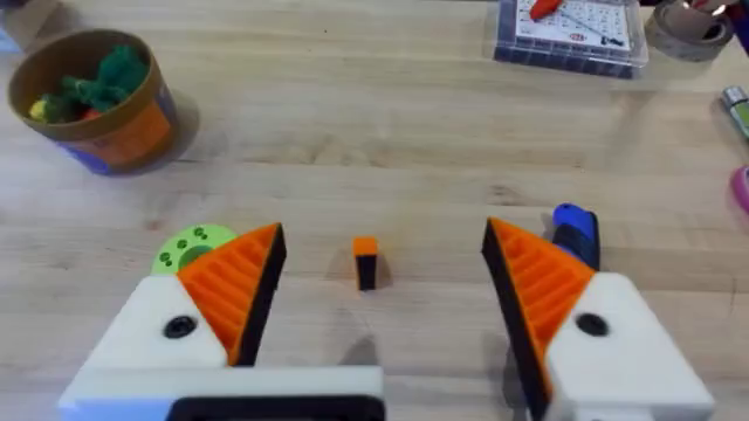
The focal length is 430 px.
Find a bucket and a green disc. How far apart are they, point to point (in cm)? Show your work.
Bucket: pixel (118, 140), depth ≈ 43.8 cm
Green disc: pixel (199, 239), depth ≈ 42.6 cm
Gap in the image plane ≈ 13.3 cm
Depth gap = 43.8 − 42.6 = 1.2 cm
Distance = √(gap in the image plane² + depth gap²) = √(13.3² + 1.2²) = 13.4 cm
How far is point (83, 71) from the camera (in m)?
0.488
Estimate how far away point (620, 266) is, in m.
0.442
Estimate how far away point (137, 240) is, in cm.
44.5
